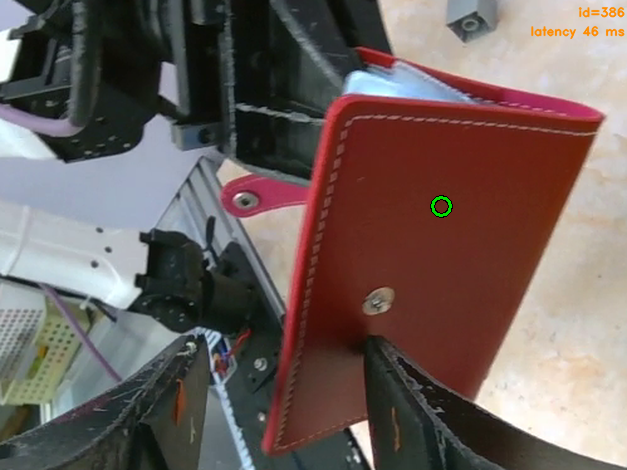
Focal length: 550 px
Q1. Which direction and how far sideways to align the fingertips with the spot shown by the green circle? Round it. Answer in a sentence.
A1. Measured sideways from the fingers, the position of the spot shown by the green circle is 4cm right.

